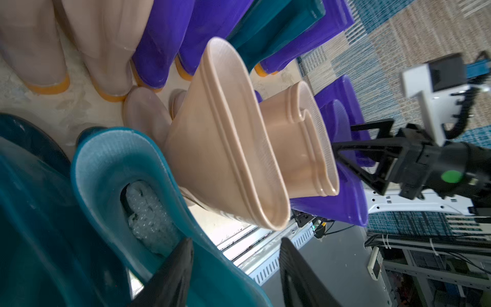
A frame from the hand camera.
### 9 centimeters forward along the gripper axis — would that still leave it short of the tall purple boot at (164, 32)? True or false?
True

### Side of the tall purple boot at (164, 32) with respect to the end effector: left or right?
Left

